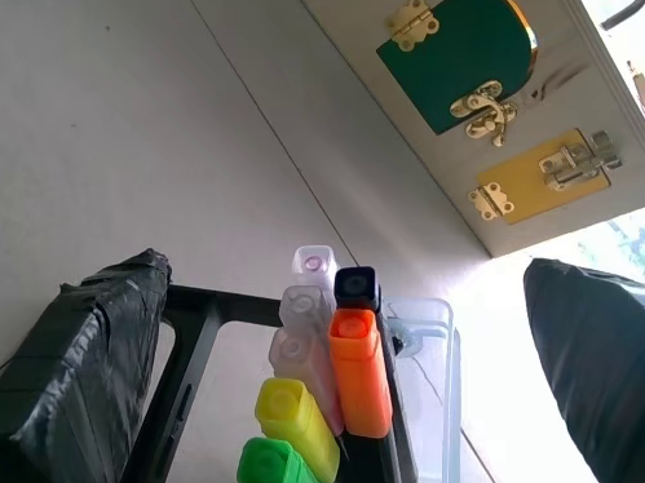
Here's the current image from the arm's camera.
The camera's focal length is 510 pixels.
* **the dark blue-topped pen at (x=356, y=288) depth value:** 11.0 cm.
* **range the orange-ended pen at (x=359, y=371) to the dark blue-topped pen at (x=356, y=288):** 1.7 cm.
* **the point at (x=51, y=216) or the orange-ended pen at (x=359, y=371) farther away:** The point at (x=51, y=216).
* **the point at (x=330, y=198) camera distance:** 25.9 cm.
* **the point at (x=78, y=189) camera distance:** 15.3 cm.
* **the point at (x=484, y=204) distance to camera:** 35.1 cm.
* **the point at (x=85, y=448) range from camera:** 6.4 cm.
